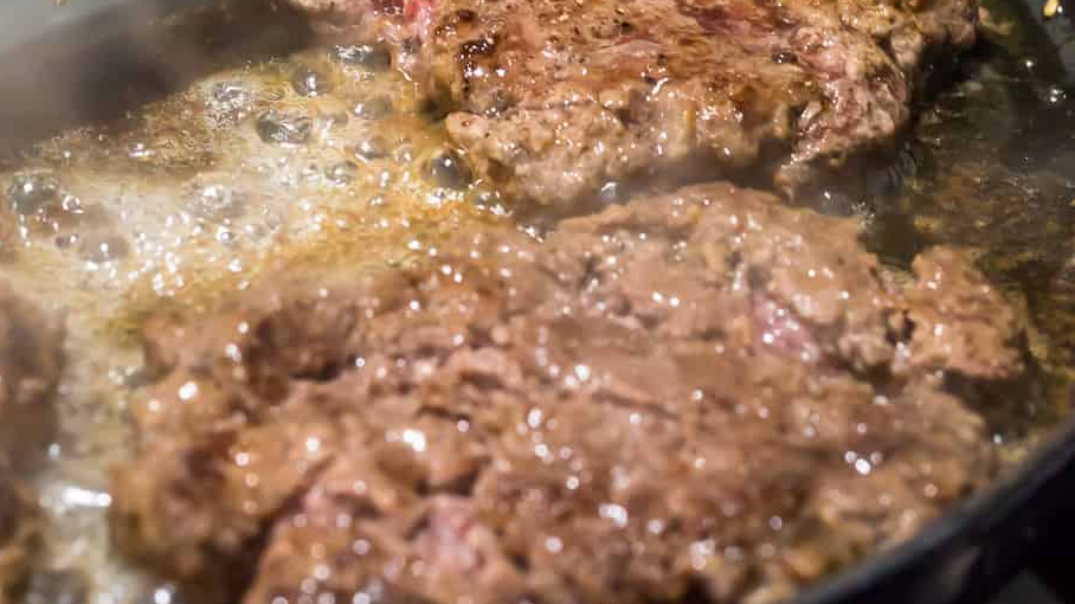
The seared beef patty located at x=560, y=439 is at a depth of 33 centimeters.
